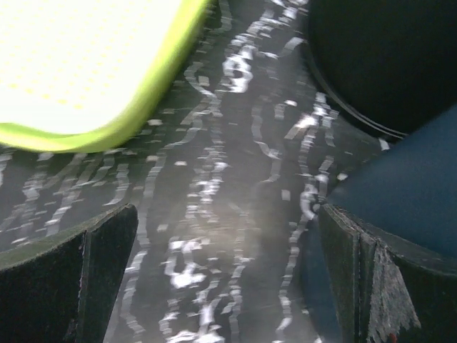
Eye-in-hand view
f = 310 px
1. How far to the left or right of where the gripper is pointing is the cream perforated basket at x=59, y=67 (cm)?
Best guess: 16.3cm to the left.
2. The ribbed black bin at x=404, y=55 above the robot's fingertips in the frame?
Yep.
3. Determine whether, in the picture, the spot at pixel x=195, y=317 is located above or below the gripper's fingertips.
In the picture, the spot at pixel x=195, y=317 is below the gripper's fingertips.
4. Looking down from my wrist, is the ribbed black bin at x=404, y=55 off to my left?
nope
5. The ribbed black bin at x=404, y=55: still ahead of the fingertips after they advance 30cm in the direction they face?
nope
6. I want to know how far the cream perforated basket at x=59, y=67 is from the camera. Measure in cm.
Around 29.1cm.
